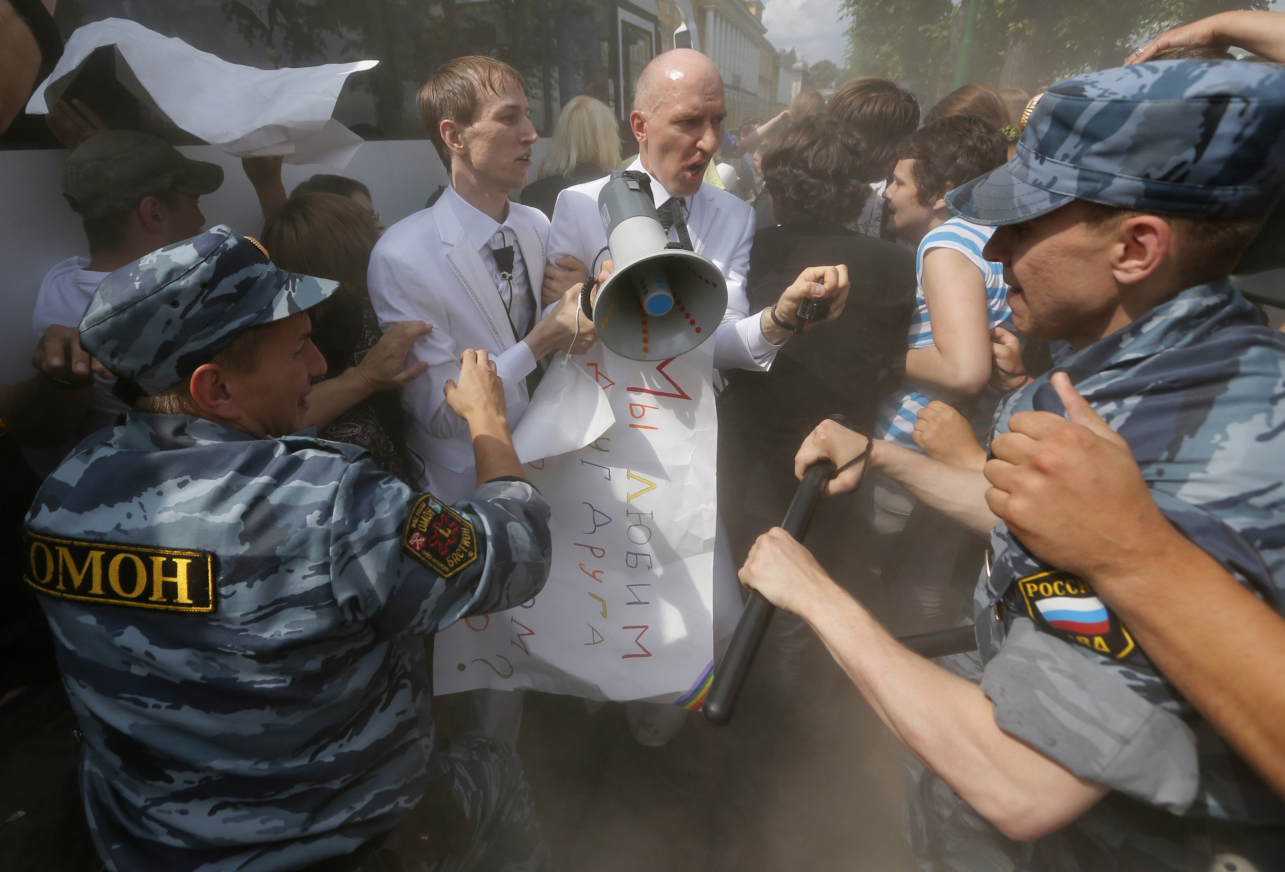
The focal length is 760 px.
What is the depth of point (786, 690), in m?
1.815
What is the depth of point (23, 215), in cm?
120.1
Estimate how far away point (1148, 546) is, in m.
0.677
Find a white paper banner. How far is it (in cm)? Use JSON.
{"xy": [616, 553], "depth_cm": 128.1}
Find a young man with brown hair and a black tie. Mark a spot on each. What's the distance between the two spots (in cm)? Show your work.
Young man with brown hair: pixel (472, 283), depth ≈ 134.3 cm
Black tie: pixel (504, 266), depth ≈ 143.4 cm
Offset across the image ≈ 6.4 cm
Depth offset = 143.4 − 134.3 = 9.1 cm
Distance = √(offset across the image² + depth offset²) = √(6.4² + 9.1²) = 11.1 cm
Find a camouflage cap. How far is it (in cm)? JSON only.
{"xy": [188, 305], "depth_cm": 83.3}
